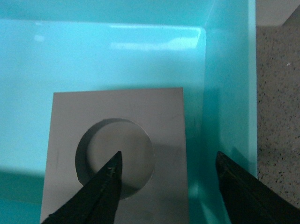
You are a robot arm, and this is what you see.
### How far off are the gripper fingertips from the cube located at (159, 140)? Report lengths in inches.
about 0.7 inches

